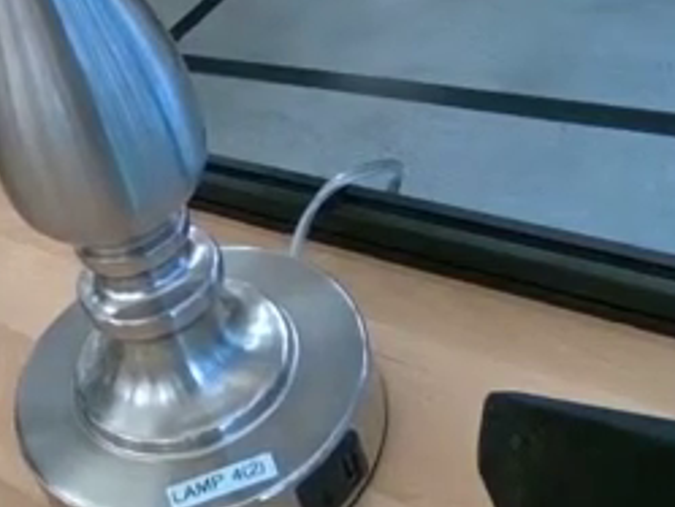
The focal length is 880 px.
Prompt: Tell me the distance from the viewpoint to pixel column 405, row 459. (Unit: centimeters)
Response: 30 cm

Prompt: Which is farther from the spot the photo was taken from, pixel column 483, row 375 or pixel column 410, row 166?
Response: pixel column 410, row 166

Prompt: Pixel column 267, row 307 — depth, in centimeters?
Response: 31 cm

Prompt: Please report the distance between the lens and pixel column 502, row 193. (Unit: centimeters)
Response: 172 cm

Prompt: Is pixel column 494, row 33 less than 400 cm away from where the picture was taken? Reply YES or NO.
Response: YES

